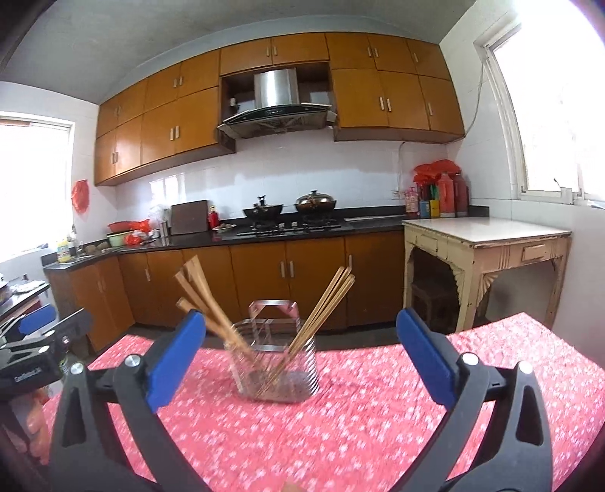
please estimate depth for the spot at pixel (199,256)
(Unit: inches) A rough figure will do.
roughly 60 in
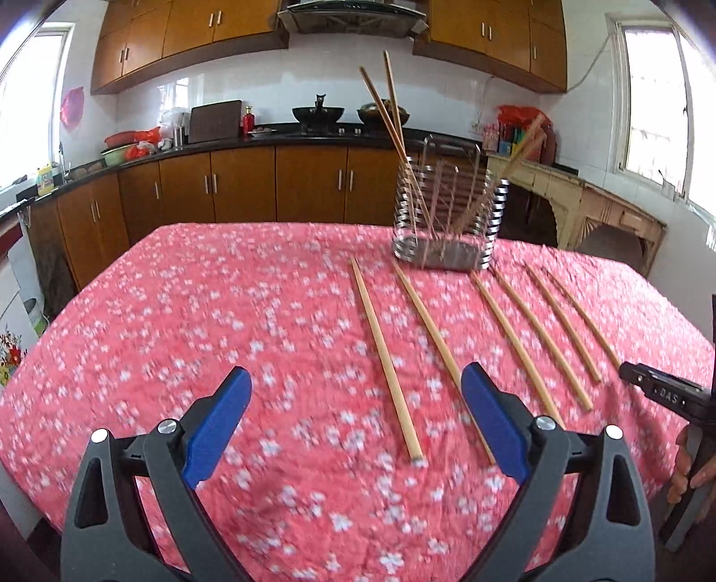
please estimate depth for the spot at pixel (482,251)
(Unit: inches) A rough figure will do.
roughly 14 in
